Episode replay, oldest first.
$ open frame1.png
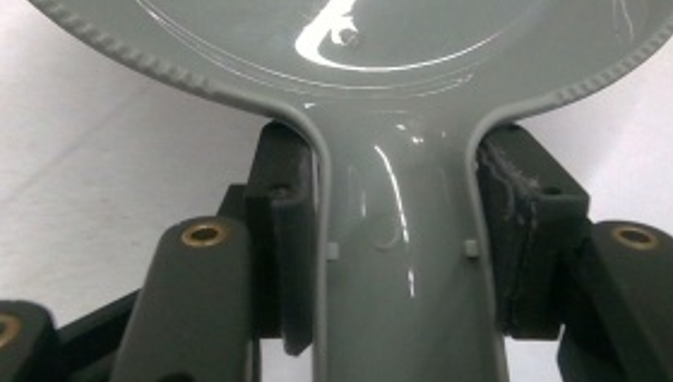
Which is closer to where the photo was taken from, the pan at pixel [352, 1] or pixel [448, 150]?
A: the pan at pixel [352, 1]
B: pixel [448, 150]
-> B: pixel [448, 150]
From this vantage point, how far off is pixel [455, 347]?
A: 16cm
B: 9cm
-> B: 9cm
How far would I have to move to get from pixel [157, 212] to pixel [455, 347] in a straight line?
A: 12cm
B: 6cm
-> A: 12cm
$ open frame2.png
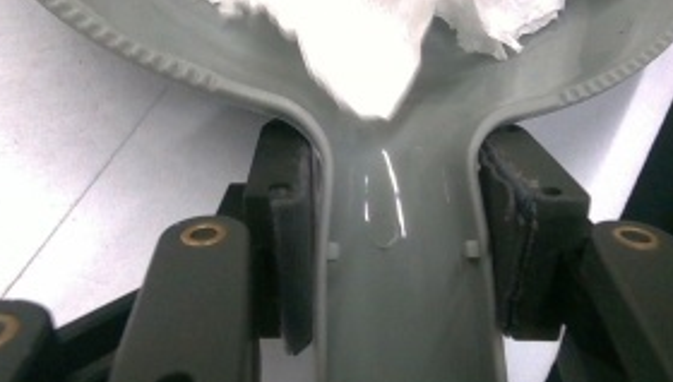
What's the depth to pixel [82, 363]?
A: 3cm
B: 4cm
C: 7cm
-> C: 7cm
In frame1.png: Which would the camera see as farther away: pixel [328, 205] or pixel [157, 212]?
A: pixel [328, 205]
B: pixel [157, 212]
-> B: pixel [157, 212]
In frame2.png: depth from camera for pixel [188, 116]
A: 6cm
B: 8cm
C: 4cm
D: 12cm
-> D: 12cm
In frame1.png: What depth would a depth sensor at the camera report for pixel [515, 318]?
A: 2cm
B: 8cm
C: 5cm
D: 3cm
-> B: 8cm
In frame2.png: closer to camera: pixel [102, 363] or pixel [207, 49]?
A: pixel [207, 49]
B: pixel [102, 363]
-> B: pixel [102, 363]
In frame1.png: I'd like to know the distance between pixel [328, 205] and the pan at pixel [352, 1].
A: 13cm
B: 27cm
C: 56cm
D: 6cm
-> D: 6cm
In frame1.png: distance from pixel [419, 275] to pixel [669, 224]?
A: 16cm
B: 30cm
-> A: 16cm
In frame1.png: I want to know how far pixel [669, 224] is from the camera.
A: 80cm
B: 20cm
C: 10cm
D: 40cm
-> B: 20cm
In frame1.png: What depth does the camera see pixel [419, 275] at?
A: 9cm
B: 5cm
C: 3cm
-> A: 9cm
